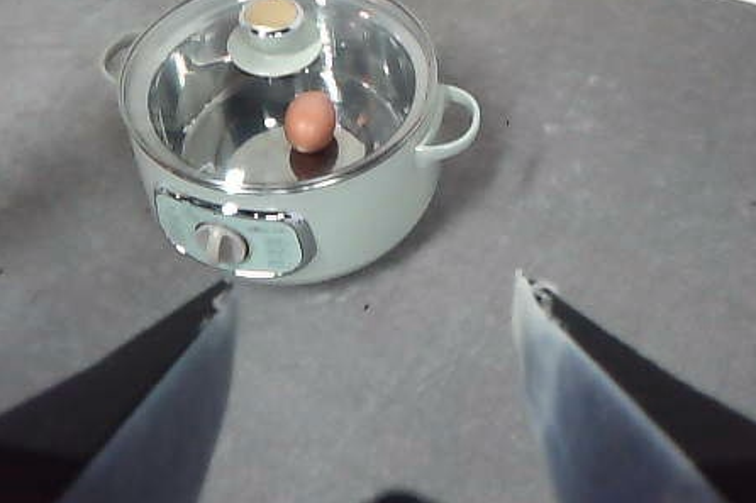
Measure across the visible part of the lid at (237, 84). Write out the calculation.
True size ≈ 23.5 cm
Endpoints: (120, 87), (434, 79)
Apparent size = sqrt((434 - 120)^2 + (87 - 79)^2) = 314 px
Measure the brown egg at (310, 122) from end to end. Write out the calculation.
True size ≈ 5.0 cm
Endpoints: (310, 92), (310, 153)
Apparent size = 153 - 92 = 61 px
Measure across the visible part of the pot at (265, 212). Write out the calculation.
True size ≈ 24.3 cm
Endpoints: (149, 203), (432, 46)
Apparent size = sqrt((432 - 149)^2 + (203 - 46)^2) = 324 px
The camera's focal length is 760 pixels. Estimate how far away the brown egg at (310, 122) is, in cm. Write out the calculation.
Distance from the camera = focal length * true size / apparent size = 760 * 5.0 / 61 = 62.3 cm
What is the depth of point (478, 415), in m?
0.537
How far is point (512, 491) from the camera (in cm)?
50.4
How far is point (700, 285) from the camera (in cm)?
60.1
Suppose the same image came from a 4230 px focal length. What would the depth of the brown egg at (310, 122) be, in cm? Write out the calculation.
Distance from the camera = focal length * true size / apparent size = 4230 * 5.0 / 61 = 346.7 cm
